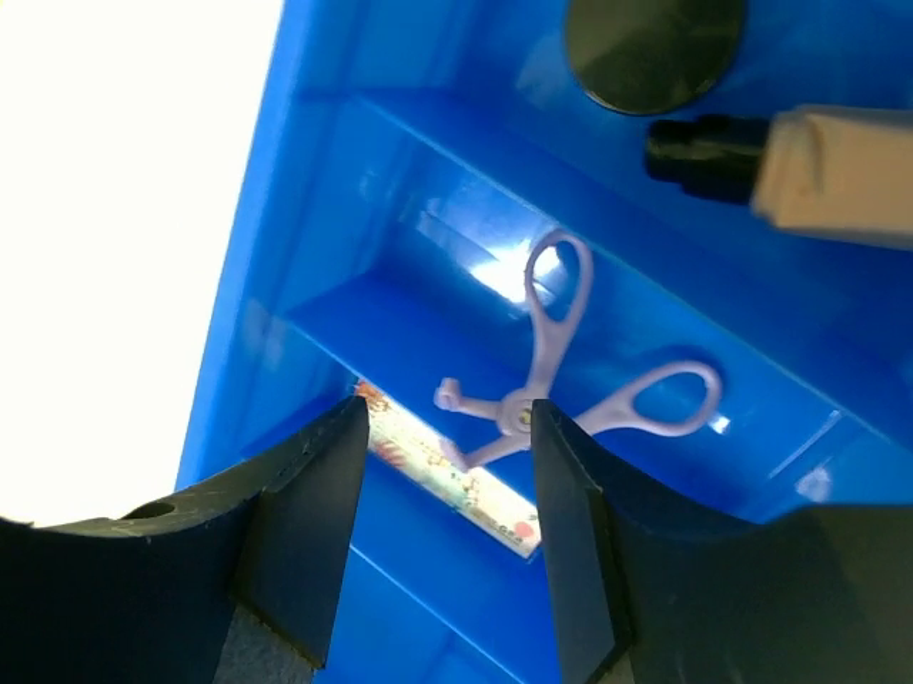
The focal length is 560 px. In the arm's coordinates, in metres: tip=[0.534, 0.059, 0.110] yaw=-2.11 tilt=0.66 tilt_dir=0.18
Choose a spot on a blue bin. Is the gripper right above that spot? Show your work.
Blue bin: pixel (430, 138)
Spot straight below the gripper: (538, 327)
Error right in the picture ≈ -0.019 m
Error up in the picture ≈ 0.067 m
Picture right, in the arm's axes = (cos(yaw), sin(yaw)) = (cos(-2.11), sin(-2.11)) = (-0.513, -0.858)
Picture up, in the arm's axes = (-sin(yaw), cos(yaw)) = (0.858, -0.513)
Move = error right × picture right + error up × picture up = -0.019 × (-0.513, -0.858) + 0.067 × (0.858, -0.513) = (0.067, -0.018) m
Goal = tip + move = (0.534, 0.059) + (0.067, -0.018) = (0.601, 0.041) m
Distance to move = √(0.067² + (-0.018)²) = 0.069 m
Lined up (within 0.02 m)? 0.069 ≥ 0.02, so no
